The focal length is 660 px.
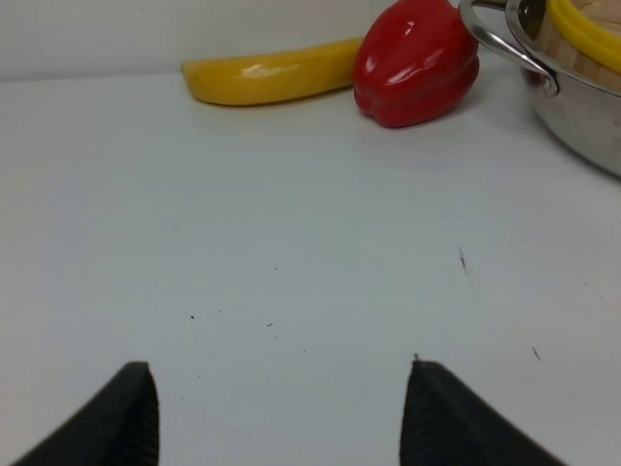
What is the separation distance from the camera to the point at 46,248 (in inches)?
14.73

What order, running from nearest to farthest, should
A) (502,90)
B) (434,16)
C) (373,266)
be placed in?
1. (373,266)
2. (434,16)
3. (502,90)

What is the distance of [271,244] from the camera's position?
37.8cm

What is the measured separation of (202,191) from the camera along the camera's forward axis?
41.9cm

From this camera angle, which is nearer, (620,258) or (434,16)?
(620,258)

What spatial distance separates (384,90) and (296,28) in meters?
0.127

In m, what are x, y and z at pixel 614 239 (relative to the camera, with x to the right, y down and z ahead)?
(0.170, 0.004, 0.384)

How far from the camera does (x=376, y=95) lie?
17.81 inches

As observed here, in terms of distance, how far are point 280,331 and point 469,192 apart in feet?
0.536

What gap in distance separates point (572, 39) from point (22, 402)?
0.363m

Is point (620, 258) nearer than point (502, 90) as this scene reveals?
Yes

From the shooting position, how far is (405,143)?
0.464 metres

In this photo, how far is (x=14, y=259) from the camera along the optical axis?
366 millimetres

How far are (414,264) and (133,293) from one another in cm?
15.3

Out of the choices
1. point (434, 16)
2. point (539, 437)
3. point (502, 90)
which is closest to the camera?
point (539, 437)

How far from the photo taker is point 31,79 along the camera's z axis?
0.541 metres

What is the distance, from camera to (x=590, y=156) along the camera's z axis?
41.7 cm

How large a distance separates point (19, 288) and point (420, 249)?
222 mm

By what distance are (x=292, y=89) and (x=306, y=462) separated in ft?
0.983

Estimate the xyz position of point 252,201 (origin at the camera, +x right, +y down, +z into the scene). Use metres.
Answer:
(-0.037, -0.019, 0.411)

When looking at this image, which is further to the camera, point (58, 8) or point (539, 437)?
point (58, 8)

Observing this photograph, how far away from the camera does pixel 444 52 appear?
1.437 feet

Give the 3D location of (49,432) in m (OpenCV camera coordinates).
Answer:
(-0.114, 0.087, 0.280)
